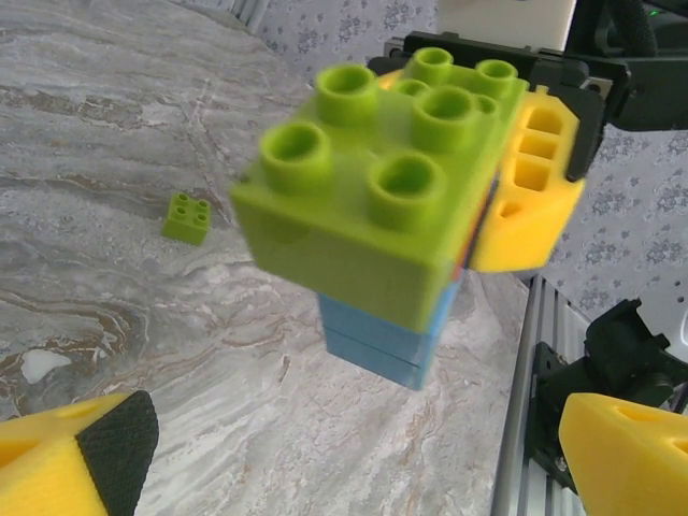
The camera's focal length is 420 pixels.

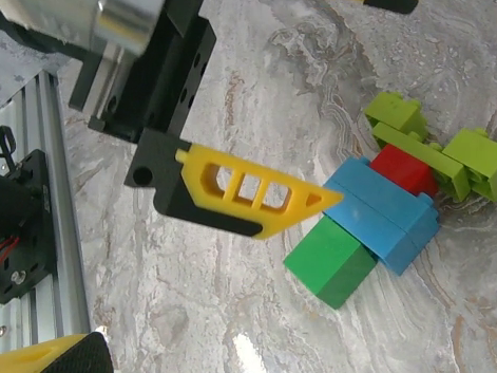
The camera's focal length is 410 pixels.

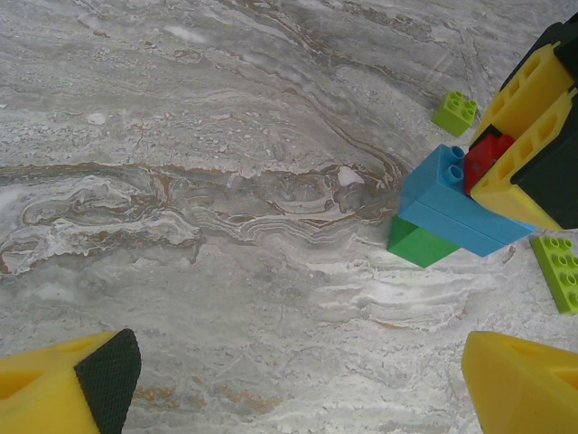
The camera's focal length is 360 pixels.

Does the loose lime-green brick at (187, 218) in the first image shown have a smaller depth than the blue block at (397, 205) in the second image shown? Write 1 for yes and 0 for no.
0
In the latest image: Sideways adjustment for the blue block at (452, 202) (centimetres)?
Right 8.5 cm
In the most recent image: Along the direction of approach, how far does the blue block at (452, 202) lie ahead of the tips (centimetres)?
Approximately 11.1 cm
